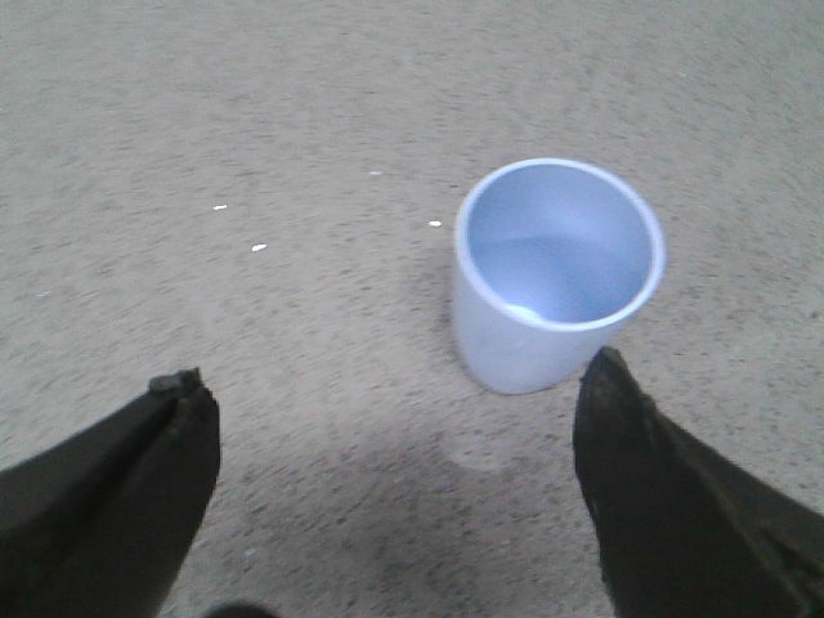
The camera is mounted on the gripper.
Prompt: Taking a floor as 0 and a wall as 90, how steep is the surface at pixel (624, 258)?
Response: 85°

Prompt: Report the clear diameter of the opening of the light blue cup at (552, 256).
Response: 73 millimetres

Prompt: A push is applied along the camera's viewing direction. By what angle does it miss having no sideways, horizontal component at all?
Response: 28°

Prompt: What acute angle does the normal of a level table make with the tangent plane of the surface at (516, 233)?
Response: 1°

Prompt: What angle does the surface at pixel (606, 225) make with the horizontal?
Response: 83°

